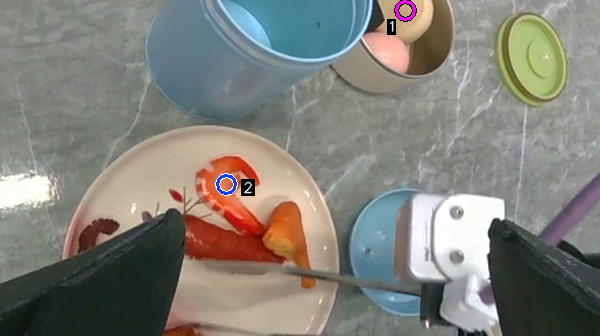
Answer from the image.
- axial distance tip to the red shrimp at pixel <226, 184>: 0.166 meters
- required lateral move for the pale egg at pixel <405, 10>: right
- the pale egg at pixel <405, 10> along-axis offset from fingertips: 0.342 meters
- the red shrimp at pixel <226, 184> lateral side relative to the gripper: left
